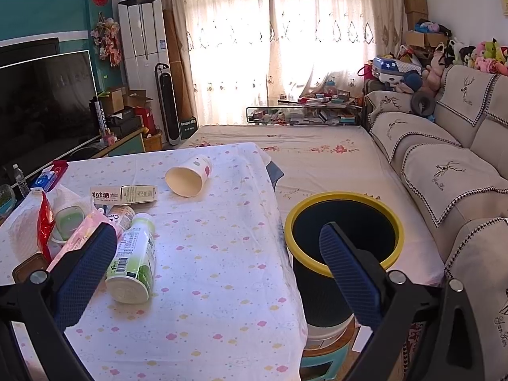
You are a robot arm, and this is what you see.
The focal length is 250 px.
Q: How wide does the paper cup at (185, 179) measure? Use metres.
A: 0.062 m
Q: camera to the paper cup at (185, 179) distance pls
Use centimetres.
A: 46.7 cm
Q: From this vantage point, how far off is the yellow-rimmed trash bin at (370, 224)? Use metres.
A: 0.437 m
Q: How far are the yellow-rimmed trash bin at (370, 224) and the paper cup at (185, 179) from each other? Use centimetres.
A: 40.0 cm
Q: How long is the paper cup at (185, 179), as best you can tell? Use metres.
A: 0.092 m
